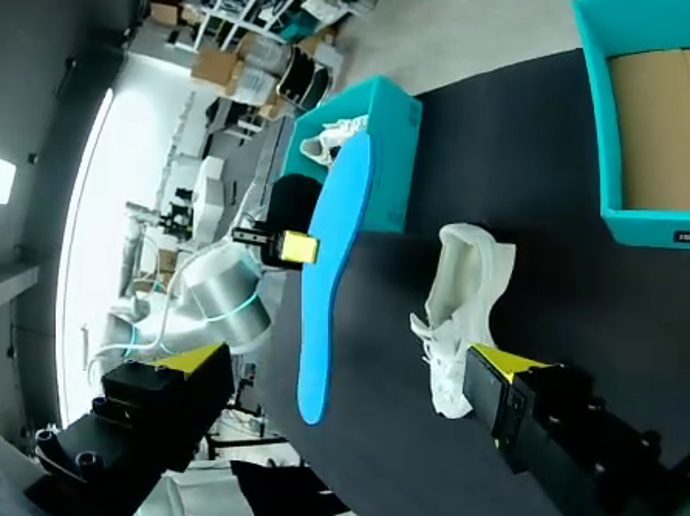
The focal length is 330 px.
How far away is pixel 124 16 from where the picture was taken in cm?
284.0

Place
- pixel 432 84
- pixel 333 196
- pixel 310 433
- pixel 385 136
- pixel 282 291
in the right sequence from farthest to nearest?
pixel 432 84 > pixel 282 291 > pixel 310 433 > pixel 385 136 > pixel 333 196

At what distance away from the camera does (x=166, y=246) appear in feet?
13.147

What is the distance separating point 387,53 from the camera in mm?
2156

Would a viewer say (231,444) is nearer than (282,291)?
No

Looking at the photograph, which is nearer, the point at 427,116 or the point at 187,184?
the point at 427,116

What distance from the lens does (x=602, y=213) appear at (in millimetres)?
230

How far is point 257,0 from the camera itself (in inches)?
106.67

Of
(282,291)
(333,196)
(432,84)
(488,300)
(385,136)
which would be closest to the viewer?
(333,196)

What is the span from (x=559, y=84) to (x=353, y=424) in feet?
2.553

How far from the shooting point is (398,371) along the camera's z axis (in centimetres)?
59.3

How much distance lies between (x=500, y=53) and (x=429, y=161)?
1.287 metres

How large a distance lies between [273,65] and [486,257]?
113.02 inches

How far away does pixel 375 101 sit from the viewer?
572mm

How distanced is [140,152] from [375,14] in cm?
350.8

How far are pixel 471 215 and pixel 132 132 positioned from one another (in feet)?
15.615

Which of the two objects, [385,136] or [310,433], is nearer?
[385,136]

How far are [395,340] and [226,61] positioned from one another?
2.717m

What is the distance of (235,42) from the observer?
3666mm

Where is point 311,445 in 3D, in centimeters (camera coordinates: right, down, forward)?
(-9.1, 51.3, 77.7)

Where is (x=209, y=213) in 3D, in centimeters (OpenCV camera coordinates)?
(-89.7, -28.0, 201.0)

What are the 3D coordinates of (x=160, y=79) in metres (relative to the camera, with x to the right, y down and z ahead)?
(-2.748, -2.554, 3.679)

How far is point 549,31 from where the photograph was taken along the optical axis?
105.5 cm
